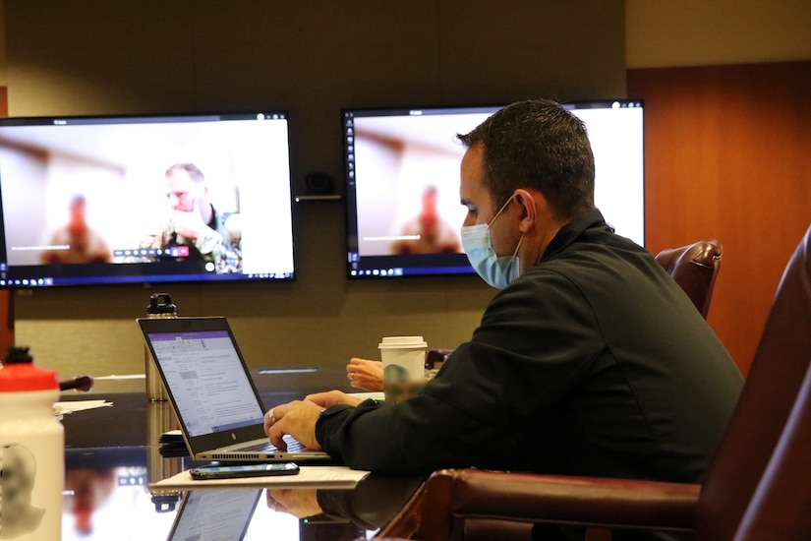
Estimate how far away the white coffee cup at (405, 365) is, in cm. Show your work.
Edge pixels: (401, 336), (401, 400)
Physical size across the line of sight ≈ 12.1 cm
Apparent size = 400 - 336 = 64 px
Focal length ≈ 860 px
Distance = focal length * physical size / apparent size = 860 * 12.1 / 64 = 162.6 cm
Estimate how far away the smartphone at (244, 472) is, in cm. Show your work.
Edge pixels: (189, 473), (299, 467)
Physical size across the line of sight ≈ 16.6 cm
Apparent size = sqrt((299 - 189)^2 + (473 - 467)^2) = 110 px
Distance = focal length * physical size / apparent size = 860 * 16.6 / 110 = 129.8 cm
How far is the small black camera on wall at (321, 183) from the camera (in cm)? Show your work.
Edge pixels: (304, 183), (334, 183)
Physical size across the line of sight ≈ 16.0 cm
Apparent size = 334 - 304 = 30 px
Distance = focal length * physical size / apparent size = 860 * 16.0 / 30 = 458.7 cm
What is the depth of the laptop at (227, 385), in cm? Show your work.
Edge pixels: (138, 320), (329, 460)
Physical size across the line of sight ≈ 45.3 cm
Apparent size = sqrt((329 - 138)^2 + (460 - 320)^2) = 237 px
Distance = focal length * physical size / apparent size = 860 * 45.3 / 237 = 164.4 cm
